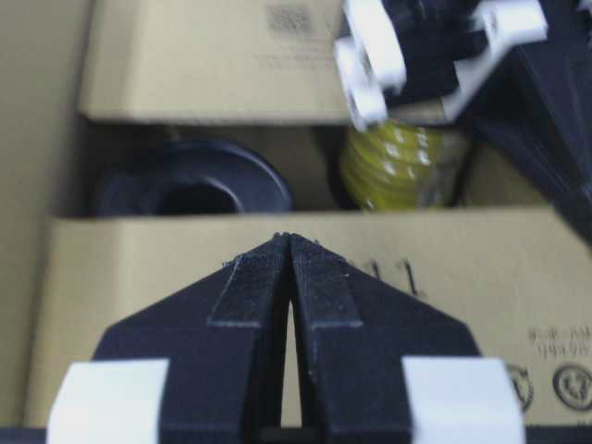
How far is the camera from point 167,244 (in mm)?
195

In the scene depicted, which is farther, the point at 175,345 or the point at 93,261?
the point at 93,261

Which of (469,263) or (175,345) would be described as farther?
(469,263)

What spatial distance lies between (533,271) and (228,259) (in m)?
0.107

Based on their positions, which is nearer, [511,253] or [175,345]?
[175,345]

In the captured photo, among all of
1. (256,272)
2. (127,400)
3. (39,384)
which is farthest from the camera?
(39,384)

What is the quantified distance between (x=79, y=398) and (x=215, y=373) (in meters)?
0.018

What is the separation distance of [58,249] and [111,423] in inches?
5.10

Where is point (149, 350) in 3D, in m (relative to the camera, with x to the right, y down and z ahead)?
(-0.021, 0.018, 0.089)

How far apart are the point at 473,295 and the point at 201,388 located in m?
0.139

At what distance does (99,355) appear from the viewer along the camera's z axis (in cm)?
8.8

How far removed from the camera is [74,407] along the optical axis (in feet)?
0.256

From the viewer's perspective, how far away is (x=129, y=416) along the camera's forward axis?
0.078 m

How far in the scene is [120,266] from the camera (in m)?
0.190

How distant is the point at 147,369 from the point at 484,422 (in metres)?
0.046

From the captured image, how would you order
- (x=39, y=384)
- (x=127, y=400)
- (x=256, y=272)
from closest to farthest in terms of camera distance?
1. (x=127, y=400)
2. (x=256, y=272)
3. (x=39, y=384)

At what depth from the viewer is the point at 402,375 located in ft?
0.266

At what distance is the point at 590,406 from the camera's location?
7.22 inches

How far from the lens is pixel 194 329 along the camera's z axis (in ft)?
0.319

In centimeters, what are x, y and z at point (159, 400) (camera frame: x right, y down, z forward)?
(-1.7, 2.2, 7.9)

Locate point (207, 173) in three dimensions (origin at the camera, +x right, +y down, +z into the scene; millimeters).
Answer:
(-30, -20, 213)

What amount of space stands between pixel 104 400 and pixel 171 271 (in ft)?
0.368

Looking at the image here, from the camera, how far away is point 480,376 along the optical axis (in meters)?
0.081
